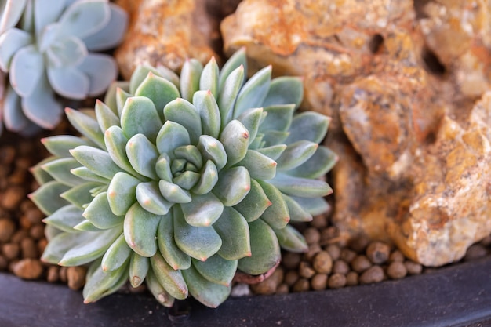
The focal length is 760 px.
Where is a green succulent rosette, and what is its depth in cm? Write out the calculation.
Pixel: (184, 179)
Edges: (48, 227), (325, 132)
Span in pixels = sqrt((325 - 48)^2 + (227 - 132)^2) = 293 px
True span: about 11.4 cm
Distance = focal length * true span / span in pixels = 760 * 11.4 / 293 = 29.6 cm
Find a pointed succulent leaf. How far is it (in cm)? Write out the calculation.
Pixel: (300, 186)
Edges: (269, 181), (332, 191)
Span in pixels = sqrt((332 - 269)^2 + (191 - 181)^2) = 64 px
True span: about 2.6 cm
Distance = focal length * true span / span in pixels = 760 * 2.6 / 64 = 30.9 cm
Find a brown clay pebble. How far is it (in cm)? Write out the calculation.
Pixel: (28, 269)
Edges: (13, 269), (41, 269)
Span in pixels = 41 - 13 = 28 px
True span: about 1.2 cm
Distance = focal length * true span / span in pixels = 760 * 1.2 / 28 = 32.6 cm
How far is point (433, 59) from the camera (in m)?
0.35
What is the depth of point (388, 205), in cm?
33.9
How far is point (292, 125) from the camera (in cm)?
32.6
